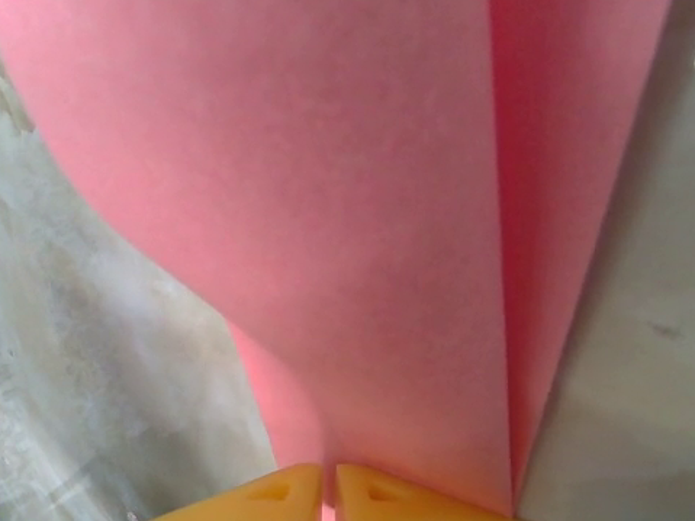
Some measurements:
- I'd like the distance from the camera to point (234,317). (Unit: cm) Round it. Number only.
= 10
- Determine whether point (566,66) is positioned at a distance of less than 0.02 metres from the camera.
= No.
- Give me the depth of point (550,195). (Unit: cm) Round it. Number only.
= 6
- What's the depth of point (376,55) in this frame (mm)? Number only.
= 62
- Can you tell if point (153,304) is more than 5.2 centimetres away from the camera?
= Yes.
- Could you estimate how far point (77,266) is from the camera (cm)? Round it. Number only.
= 14
